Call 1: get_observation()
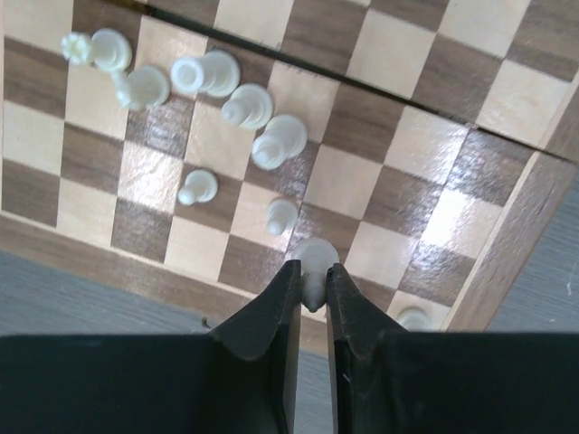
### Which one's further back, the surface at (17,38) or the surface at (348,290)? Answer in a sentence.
Of the surface at (17,38) and the surface at (348,290), the more remote from the camera is the surface at (17,38).

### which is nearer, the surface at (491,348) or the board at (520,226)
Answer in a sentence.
Of the surface at (491,348) and the board at (520,226), the shallower in depth is the surface at (491,348).

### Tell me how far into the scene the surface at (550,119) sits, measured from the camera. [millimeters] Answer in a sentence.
Along the camera's viewing axis, the surface at (550,119) is 162 millimeters out.

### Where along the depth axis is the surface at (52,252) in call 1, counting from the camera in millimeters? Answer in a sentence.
Seen from the camera, the surface at (52,252) in call 1 lies at a depth of 227 millimeters.

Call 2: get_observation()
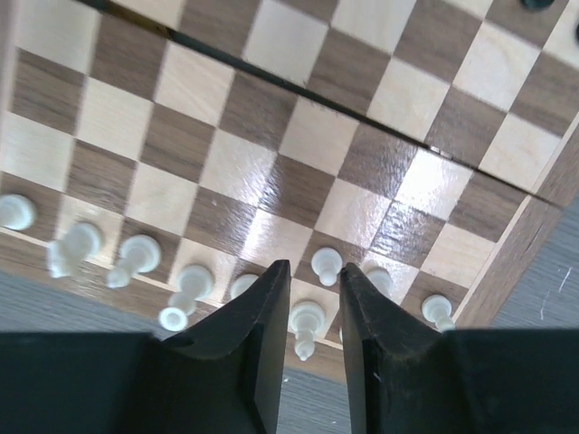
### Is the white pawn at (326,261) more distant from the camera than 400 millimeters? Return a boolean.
False

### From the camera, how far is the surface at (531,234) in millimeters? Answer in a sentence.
In this image, the depth of the surface at (531,234) is roughly 193 millimeters.

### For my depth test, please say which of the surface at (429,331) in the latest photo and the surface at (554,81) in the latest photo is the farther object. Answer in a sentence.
Between the surface at (429,331) in the latest photo and the surface at (554,81) in the latest photo, the one lying at greater depth is the surface at (554,81) in the latest photo.

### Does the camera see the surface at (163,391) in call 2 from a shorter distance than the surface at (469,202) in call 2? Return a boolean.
True

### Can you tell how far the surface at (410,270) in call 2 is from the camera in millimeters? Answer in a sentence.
Measured from the camera, the surface at (410,270) in call 2 is 204 millimeters away.

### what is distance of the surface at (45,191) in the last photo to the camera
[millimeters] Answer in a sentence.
The estimated depth of the surface at (45,191) in the last photo from the camera is 203 millimeters.

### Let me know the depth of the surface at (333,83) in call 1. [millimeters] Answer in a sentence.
Along the camera's viewing axis, the surface at (333,83) in call 1 is 172 millimeters out.

